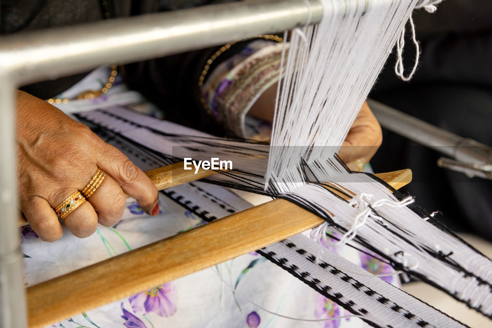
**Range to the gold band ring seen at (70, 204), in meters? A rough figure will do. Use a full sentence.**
Relative to the camera, the gold band ring seen at (70, 204) sits at a depth of 0.36 m.

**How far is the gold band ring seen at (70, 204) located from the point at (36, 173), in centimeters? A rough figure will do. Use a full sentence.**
The distance separating the gold band ring seen at (70, 204) and the point at (36, 173) is roughly 3 cm.

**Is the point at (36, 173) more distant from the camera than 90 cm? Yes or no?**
no

